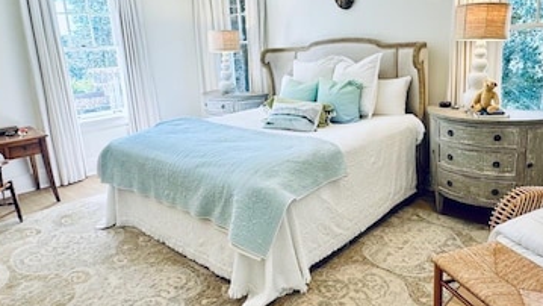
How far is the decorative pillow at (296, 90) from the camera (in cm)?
361.9
